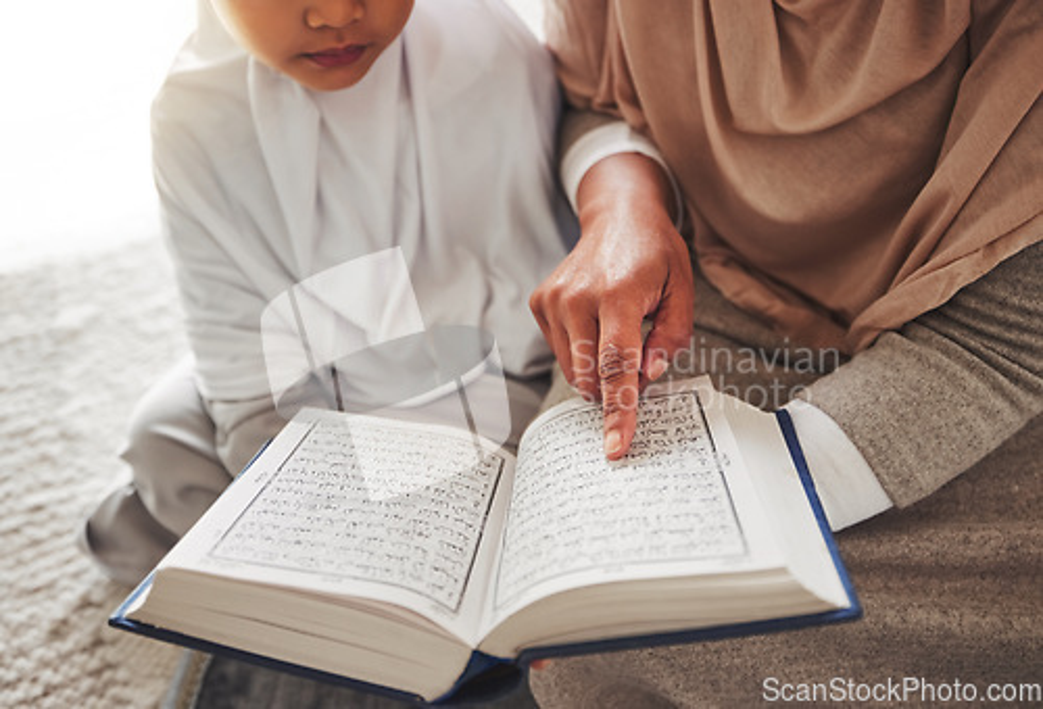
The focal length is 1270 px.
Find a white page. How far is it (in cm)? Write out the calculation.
Location: (364, 516)
Edge pixels: (192, 528), (501, 516)
Span in pixels = √((501 − 192)² + (528 − 516)²) = 309 px
Physical span ≈ 14.6 cm
Depth = focal length × physical span ÷ span in pixels = 1270 × 14.6 ÷ 309 = 60.0 cm
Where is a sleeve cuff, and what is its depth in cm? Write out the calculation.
Location: (837, 468)
Edge pixels: (795, 399), (866, 518)
Span in pixels = √((866 − 795)² + (518 − 399)²) = 139 px
Physical span ≈ 6.9 cm
Depth = focal length × physical span ÷ span in pixels = 1270 × 6.9 ÷ 139 = 63.0 cm
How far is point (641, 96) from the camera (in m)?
0.767
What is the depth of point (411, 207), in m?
0.787
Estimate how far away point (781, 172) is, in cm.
72.6
